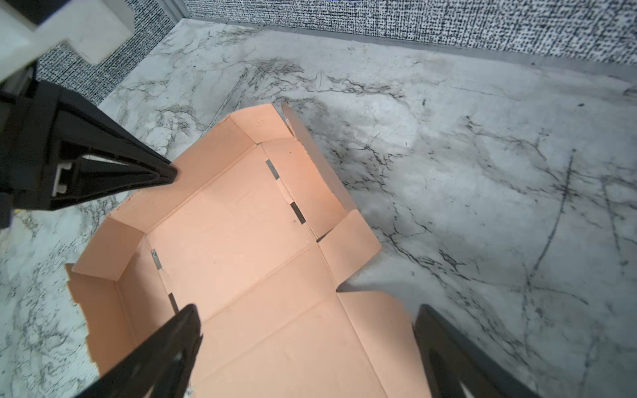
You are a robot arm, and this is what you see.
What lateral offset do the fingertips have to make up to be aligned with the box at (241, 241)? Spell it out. Left: seven centimetres.
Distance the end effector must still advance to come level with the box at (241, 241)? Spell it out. Eleven centimetres.
